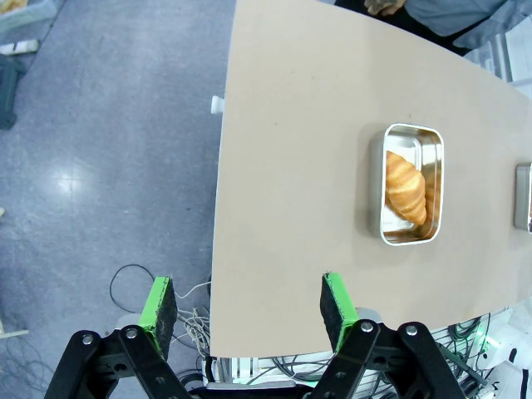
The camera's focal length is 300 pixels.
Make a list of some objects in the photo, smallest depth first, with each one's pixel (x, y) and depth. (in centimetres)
1. golden brown croissant: [405, 185], 42.6 cm
2. silver metal tray: [422, 146], 47.6 cm

